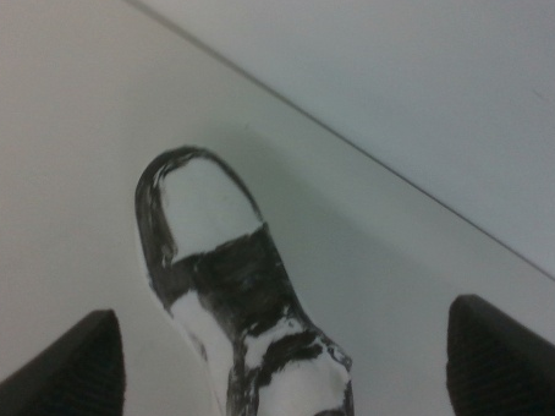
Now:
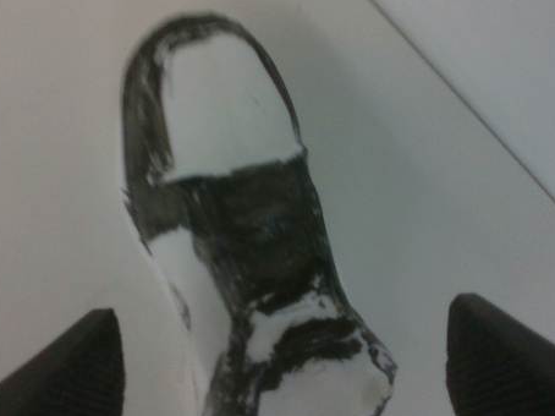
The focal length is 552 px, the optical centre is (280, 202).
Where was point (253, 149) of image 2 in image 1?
[228, 230]
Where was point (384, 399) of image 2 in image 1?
[347, 384]
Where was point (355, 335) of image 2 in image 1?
[316, 341]
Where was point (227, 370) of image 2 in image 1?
[235, 379]
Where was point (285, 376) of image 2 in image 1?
[273, 375]
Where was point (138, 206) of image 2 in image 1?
[158, 283]
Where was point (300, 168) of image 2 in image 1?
[262, 237]
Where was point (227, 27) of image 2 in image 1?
[198, 154]
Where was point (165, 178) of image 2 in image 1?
[173, 260]
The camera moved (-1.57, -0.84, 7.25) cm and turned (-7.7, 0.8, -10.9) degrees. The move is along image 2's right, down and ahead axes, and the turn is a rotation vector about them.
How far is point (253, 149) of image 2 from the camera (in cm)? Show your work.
Match in image 1: (228, 230)
Lens distortion: small
Corrected for the turn = (228, 230) rotated by (7.7, -0.8, 10.9) degrees = (223, 145)
Shift in x = 223 - 253 = -30 px
Pixels from centre = 223 - 280 = -57 px
Depth = (focal length · move right - pixels from centre · move ahead) / shift = (552 · (-1.57) - (-57) · 7.25) / (-30) = (-866.64 - (-413.25)) / (-30) = -453.39 / (-30) = 15.1 cm
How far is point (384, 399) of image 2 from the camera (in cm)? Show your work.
Match in image 1: (347, 384)
Lens distortion: small
Corrected for the turn = (347, 384) rotated by (7.7, -0.8, 10.9) degrees = (310, 313)
Shift in y = 313 - 399 = -86 px
Pixels from centre = 313 - 202 = 111 px
Depth = (focal length · move down - pixels from centre · move ahead) / shift = (552 · (-0.84) - 111 · 7.25) / (-86) = (-463.68 - 804.75) / (-86) = -1268.43 / (-86) = 14.7 cm
